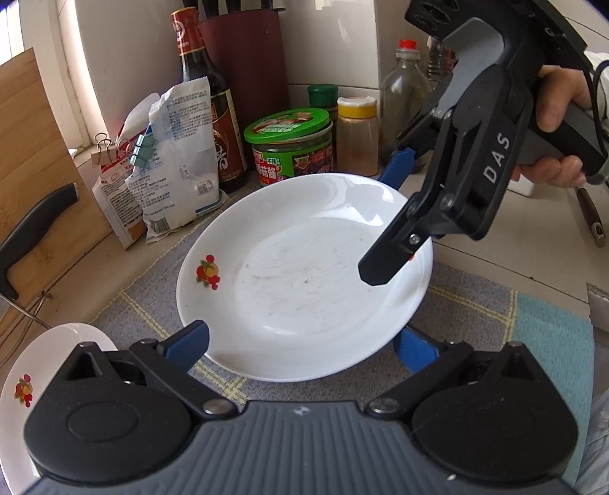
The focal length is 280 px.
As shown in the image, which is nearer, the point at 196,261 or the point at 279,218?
the point at 196,261

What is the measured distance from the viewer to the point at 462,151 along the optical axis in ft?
0.294

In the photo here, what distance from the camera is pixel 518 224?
0.846 ft

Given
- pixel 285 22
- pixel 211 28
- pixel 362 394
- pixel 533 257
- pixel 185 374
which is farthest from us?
pixel 285 22

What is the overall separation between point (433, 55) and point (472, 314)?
373mm

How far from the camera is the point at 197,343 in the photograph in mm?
120

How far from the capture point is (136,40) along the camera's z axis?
9.63 inches

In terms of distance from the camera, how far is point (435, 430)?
0.047 meters

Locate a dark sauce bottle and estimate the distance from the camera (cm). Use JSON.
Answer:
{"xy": [228, 134], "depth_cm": 30.7}

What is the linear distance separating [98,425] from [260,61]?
15.46 inches

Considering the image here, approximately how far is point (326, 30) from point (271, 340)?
0.380 m

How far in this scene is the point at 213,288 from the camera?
8.03 inches

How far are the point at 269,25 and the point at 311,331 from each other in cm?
36.8

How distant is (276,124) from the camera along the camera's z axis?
308 mm

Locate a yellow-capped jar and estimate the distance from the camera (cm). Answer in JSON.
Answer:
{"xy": [358, 133], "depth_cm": 31.5}

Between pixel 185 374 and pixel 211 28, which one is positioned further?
pixel 211 28

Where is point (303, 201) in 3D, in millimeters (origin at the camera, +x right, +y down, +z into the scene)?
(1, -48, 245)

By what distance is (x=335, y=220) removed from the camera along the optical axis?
23.6 cm

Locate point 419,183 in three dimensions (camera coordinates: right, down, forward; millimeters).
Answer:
(147, -91, 328)
